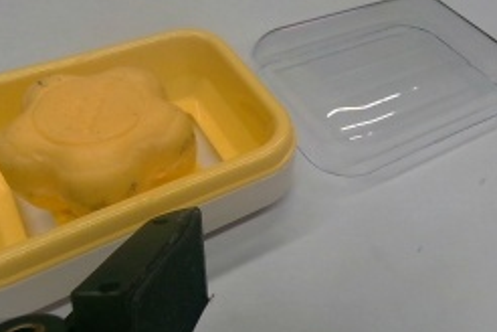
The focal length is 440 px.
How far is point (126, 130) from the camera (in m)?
0.146
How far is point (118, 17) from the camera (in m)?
0.264
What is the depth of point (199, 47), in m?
0.200
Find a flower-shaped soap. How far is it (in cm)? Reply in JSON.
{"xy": [95, 144], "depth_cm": 14.0}
